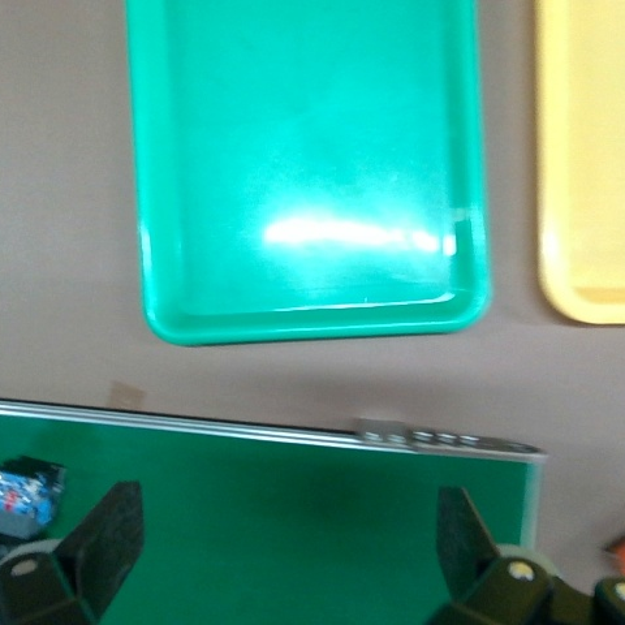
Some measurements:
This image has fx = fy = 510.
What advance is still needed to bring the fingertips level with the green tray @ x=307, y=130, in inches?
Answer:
9.5 in
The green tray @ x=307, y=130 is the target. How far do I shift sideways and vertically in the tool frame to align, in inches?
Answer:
left 0.1 in and up 6.8 in
